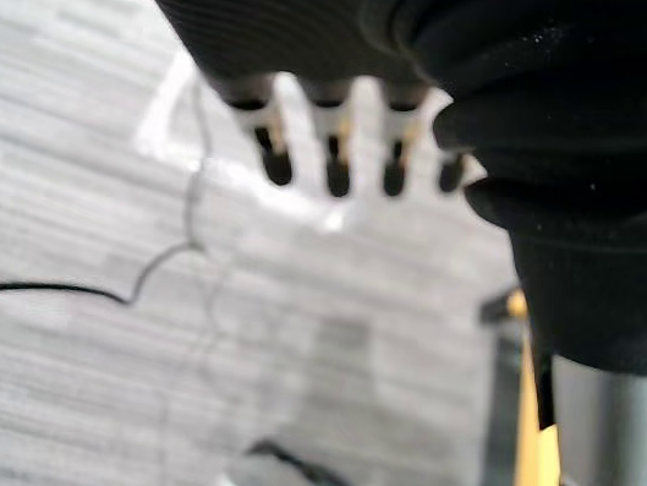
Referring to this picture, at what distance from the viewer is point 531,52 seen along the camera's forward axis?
0.183 ft

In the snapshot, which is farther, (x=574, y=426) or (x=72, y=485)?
(x=72, y=485)

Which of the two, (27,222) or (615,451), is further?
(27,222)

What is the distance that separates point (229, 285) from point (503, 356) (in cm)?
49.1

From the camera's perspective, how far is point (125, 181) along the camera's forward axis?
0.635 metres

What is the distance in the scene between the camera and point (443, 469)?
1.767ft

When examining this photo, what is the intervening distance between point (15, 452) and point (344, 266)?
506 mm

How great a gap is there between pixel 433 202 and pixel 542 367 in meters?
0.681

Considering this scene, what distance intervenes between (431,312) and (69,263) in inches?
22.61

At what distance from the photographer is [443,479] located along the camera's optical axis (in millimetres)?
533

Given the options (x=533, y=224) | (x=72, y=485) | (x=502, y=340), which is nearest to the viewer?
(x=533, y=224)

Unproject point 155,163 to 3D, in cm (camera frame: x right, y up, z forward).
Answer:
(-28.0, 13.2, 65.6)

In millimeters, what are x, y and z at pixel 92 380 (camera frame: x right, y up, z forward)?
(-311, -186, 513)

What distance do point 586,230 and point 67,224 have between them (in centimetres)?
68.2

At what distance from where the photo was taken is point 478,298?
668mm

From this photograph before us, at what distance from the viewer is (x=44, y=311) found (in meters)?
0.537

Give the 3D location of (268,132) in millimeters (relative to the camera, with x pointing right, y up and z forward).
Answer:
(-22, 44, 156)

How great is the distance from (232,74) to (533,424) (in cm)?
53.9

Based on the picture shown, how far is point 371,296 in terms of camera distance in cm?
63.2

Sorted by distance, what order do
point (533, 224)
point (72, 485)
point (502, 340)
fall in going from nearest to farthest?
point (533, 224) → point (72, 485) → point (502, 340)

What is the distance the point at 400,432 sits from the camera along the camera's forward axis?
549mm

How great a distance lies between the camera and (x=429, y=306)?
0.644m

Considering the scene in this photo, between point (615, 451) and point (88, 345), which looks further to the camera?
point (88, 345)
